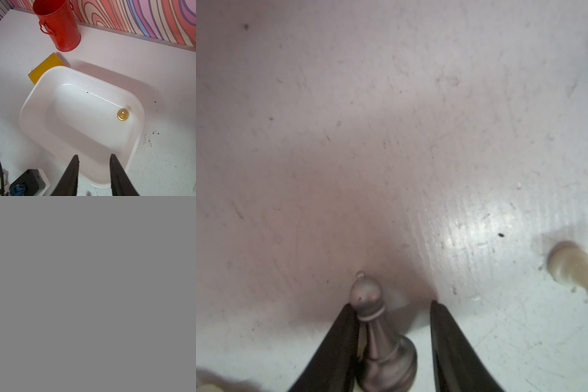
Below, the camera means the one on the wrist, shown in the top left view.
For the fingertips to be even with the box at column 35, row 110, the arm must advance 7.0 in.
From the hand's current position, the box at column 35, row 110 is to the left.
